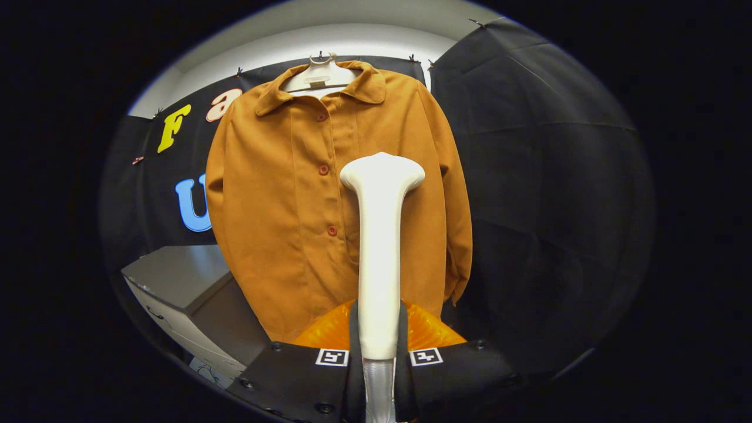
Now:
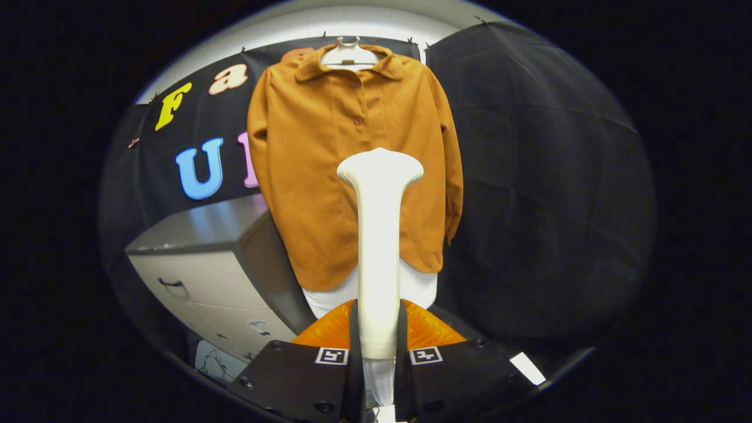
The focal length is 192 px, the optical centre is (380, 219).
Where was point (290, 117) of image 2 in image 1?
[246, 165]
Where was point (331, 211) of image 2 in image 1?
[294, 283]
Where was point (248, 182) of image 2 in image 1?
hidden
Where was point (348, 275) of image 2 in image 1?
hidden
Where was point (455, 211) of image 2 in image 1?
[461, 274]
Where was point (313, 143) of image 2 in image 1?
[269, 198]
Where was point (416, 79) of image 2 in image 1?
[405, 101]
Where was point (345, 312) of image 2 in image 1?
on the gripper
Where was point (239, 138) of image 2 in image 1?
hidden
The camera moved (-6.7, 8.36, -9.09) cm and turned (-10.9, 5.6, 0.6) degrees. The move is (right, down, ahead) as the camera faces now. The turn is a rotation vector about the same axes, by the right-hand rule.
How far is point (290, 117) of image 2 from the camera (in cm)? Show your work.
Match in image 1: (246, 165)
Lens distortion: too large to triangulate
Estimated depth ≈ 29.2 cm
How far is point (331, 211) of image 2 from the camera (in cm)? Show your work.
Match in image 1: (294, 283)
Lens distortion: too large to triangulate
Estimated depth ≈ 35.9 cm
